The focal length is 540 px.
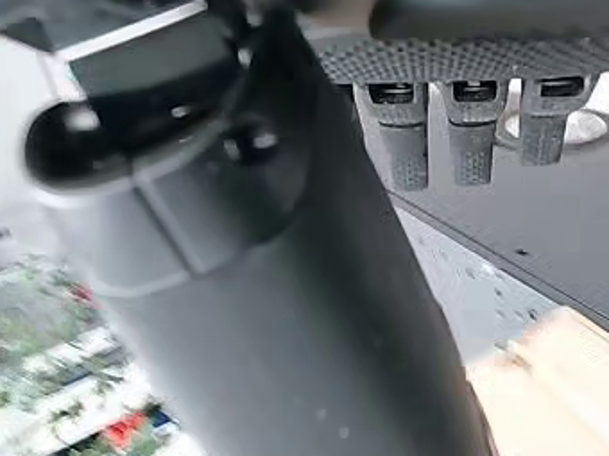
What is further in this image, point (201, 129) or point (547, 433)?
point (547, 433)

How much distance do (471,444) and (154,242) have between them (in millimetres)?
54

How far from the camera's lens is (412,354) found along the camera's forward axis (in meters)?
0.068

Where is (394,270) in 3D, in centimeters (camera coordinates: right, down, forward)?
(1.1, 0.5, 6.7)

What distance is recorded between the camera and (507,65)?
7.4 centimetres

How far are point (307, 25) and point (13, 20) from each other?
2.8 cm

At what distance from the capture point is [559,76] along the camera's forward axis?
7.9 cm

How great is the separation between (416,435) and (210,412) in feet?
0.086

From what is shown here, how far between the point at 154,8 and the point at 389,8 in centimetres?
2.3

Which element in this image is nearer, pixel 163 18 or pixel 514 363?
pixel 163 18

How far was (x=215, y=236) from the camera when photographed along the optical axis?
0.055m

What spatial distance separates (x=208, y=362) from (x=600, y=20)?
5.7cm

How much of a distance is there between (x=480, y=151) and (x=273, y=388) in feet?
0.329

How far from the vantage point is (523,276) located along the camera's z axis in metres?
0.520

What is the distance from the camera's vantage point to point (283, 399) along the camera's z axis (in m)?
0.063

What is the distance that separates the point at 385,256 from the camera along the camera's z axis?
2.61 inches

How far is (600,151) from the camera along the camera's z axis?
0.718 metres

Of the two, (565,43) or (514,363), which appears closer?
(565,43)

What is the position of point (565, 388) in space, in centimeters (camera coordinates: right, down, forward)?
(19.8, 12.4, 38.4)

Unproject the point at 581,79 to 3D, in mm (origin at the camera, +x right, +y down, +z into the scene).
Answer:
(50, -27, 91)

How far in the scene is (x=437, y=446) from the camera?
72 millimetres
